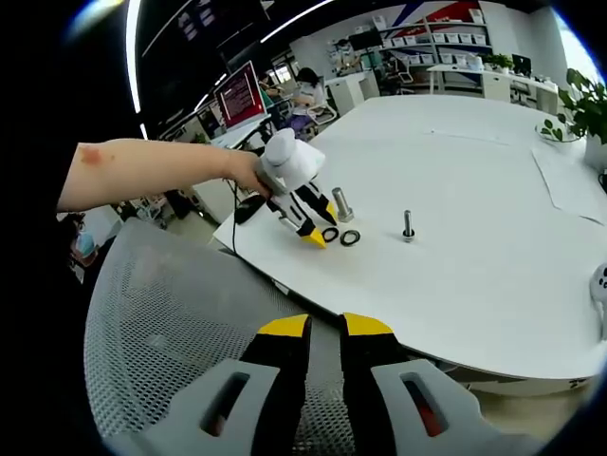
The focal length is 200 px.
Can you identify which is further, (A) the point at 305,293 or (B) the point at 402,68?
(B) the point at 402,68

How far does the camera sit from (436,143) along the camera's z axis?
1.496ft

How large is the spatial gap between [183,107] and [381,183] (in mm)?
4826

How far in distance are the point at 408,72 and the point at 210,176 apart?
199.71 inches

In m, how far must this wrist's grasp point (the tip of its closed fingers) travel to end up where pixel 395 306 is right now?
0.156

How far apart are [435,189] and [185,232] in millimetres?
3457

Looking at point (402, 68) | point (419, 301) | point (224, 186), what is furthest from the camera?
point (402, 68)

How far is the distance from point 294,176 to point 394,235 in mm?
192

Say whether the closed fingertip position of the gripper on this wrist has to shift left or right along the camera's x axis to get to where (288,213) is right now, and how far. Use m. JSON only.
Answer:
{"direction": "left", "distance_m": 0.052}

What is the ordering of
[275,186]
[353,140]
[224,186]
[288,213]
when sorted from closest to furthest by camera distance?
[275,186] → [288,213] → [353,140] → [224,186]

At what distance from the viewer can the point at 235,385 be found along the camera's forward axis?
5.1 cm

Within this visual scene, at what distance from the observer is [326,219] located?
38.1 cm

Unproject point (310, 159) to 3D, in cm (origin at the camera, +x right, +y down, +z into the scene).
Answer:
(-0.6, -8.6, 24.3)

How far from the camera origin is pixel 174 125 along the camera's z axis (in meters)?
3.252

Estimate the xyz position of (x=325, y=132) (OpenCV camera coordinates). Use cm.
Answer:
(4.6, -41.4, 80.8)

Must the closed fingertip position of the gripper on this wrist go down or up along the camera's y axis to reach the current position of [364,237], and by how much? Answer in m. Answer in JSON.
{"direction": "up", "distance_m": 0.038}

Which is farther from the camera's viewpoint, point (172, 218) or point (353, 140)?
point (172, 218)

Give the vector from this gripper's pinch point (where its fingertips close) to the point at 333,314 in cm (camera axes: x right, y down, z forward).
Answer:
(1.5, 7.2, 14.3)

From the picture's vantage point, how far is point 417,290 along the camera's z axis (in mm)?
241

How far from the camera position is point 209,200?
86.45 inches

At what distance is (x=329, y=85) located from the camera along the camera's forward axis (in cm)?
305.5

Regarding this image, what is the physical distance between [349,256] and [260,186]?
181mm

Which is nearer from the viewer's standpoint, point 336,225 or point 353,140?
point 336,225

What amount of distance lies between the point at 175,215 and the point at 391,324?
14.679ft

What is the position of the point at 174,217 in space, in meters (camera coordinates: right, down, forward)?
(-3.013, -0.214, 3.502)

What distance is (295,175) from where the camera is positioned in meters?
0.244

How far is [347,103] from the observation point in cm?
315.5
